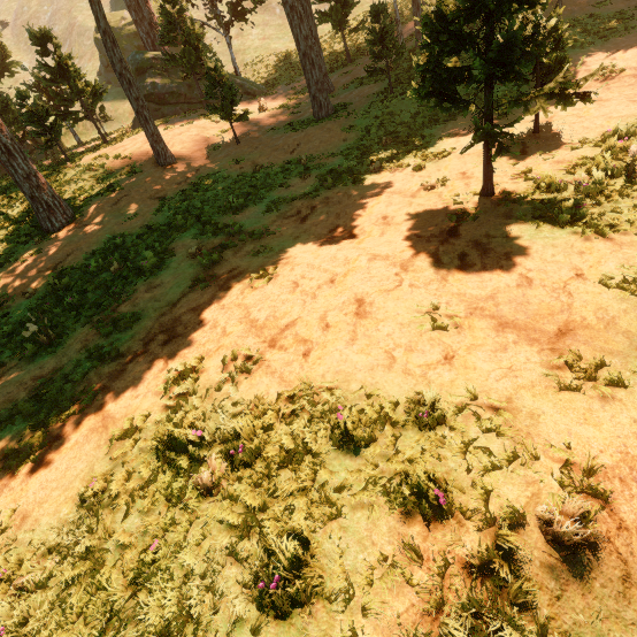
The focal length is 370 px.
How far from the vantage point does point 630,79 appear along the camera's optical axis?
12.4 meters

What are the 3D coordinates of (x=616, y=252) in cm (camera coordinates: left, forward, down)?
(-515, 644, -116)

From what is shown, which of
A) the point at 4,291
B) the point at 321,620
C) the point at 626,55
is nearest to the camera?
the point at 321,620

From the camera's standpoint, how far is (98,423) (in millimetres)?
6271

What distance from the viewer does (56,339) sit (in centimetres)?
923

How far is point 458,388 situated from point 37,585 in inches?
218

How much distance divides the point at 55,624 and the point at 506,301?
7.11 m

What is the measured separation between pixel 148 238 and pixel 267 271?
6.63 metres

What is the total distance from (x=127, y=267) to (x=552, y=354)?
1118 centimetres

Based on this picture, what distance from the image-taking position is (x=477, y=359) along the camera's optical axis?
17.1 feet

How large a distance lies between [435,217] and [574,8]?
18.3 metres

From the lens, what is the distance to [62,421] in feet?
21.7

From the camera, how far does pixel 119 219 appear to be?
14.0 m

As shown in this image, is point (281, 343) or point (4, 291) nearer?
point (281, 343)

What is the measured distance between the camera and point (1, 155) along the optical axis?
12567 millimetres

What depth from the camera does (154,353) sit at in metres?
7.38

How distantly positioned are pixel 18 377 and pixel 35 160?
87.6ft

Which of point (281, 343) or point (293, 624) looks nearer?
point (293, 624)

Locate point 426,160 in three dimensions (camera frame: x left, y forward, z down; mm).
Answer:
(-3679, 12554, -5457)

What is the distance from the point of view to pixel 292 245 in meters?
9.86

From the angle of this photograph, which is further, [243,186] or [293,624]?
[243,186]

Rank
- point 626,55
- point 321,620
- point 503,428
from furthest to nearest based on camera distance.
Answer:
point 626,55 → point 503,428 → point 321,620

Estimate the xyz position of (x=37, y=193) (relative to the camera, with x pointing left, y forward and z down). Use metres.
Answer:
(10.63, 13.50, -4.73)
